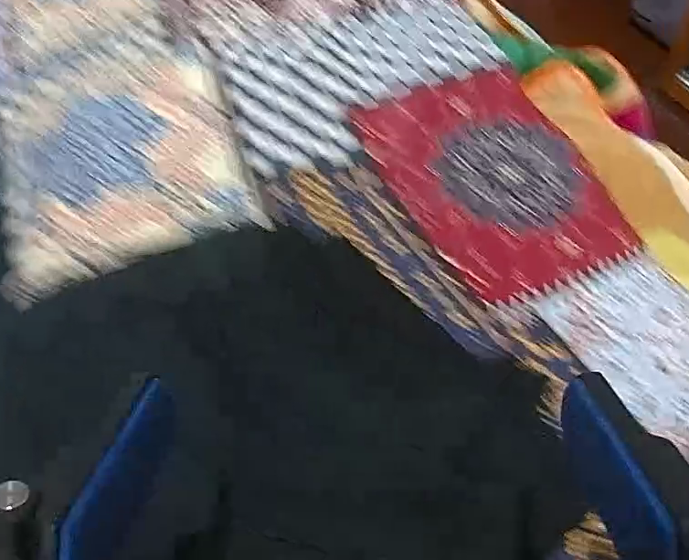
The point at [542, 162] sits 42 cm from the camera.
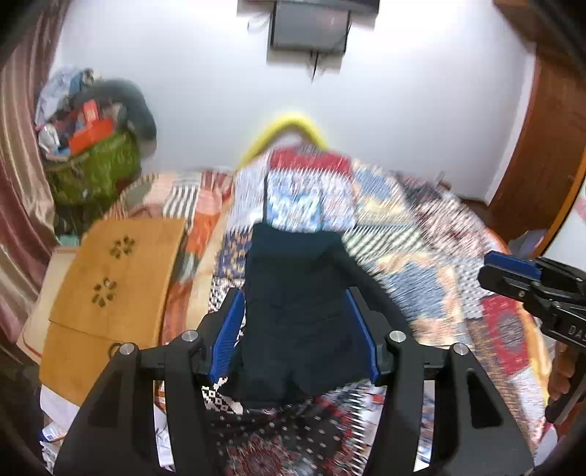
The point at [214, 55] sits 87 cm from the camera.
